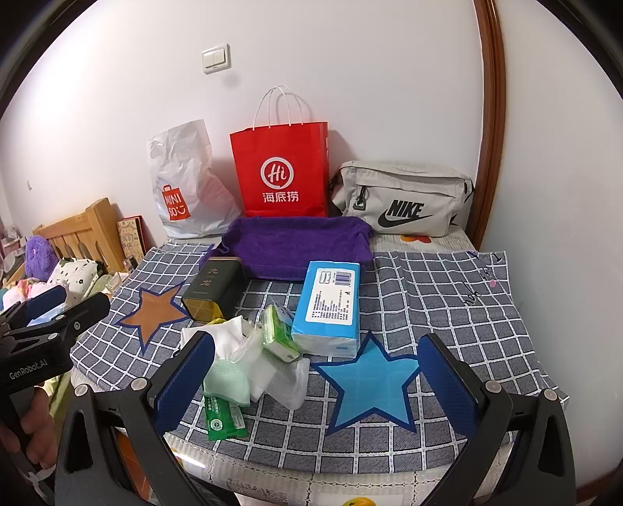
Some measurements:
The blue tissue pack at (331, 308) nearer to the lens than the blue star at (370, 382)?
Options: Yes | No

No

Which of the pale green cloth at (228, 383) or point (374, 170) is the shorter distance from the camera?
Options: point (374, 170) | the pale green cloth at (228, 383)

the pale green cloth at (228, 383)

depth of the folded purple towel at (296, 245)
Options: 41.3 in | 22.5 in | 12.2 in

22.5 in

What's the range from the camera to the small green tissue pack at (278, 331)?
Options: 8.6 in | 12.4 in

12.4 in

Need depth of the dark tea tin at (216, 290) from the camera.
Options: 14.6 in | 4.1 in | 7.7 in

14.6 in

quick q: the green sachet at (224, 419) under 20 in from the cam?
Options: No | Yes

Yes

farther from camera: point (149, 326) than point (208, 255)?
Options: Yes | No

No

